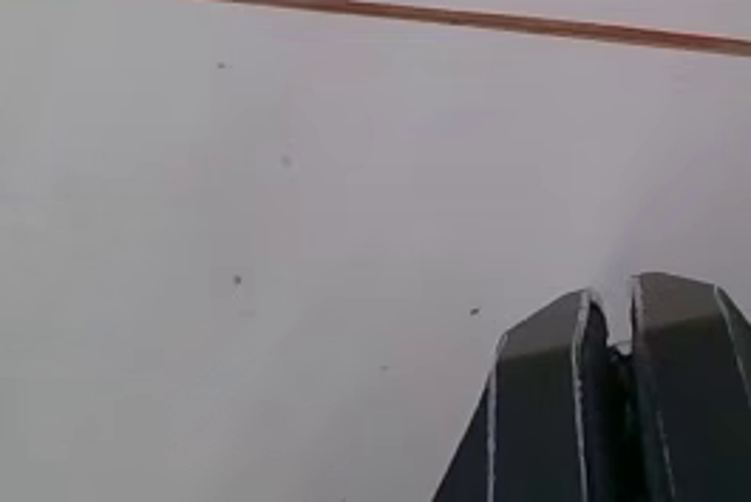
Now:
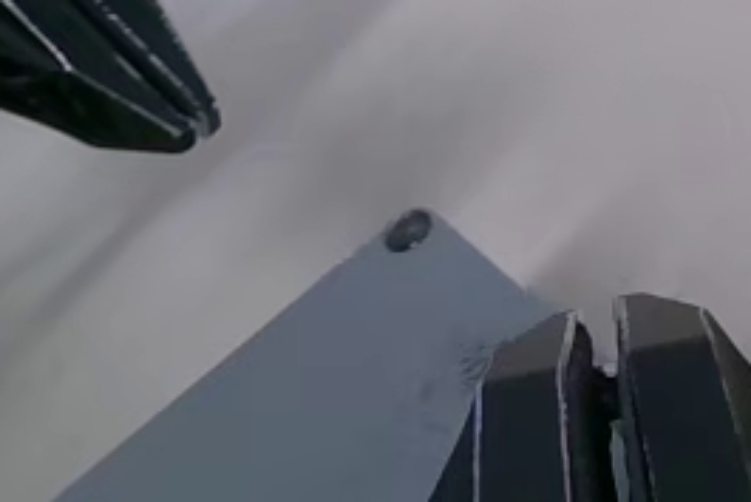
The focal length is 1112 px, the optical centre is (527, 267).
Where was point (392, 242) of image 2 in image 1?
moved
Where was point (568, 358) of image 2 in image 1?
on the gripper
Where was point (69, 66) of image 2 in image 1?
out of view
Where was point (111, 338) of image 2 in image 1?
out of view
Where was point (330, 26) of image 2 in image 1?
out of view
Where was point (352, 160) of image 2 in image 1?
out of view
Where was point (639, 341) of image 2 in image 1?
on the gripper
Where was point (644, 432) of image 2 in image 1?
on the gripper
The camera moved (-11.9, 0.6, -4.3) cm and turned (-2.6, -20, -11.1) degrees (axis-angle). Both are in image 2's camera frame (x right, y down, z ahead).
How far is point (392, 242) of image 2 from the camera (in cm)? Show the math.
Match in image 1: it moved, so can't triangulate
Estimated depth: about 14.7 cm
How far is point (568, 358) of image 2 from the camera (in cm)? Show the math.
Match in image 1: it moves with the camera, so can't triangulate
Estimated depth: about 9.7 cm
